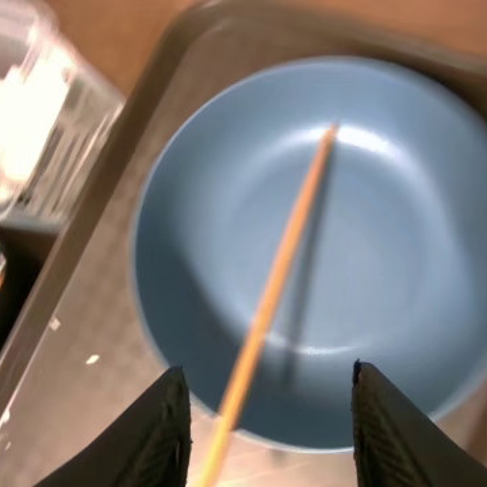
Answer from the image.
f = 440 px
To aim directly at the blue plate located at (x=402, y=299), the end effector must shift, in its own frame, down.
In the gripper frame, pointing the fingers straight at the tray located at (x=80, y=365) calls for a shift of 12.7 cm to the left and 13.4 cm down.
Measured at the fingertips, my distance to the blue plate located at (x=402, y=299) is 17.5 cm.
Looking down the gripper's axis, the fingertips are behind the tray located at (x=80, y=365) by 16.9 cm.
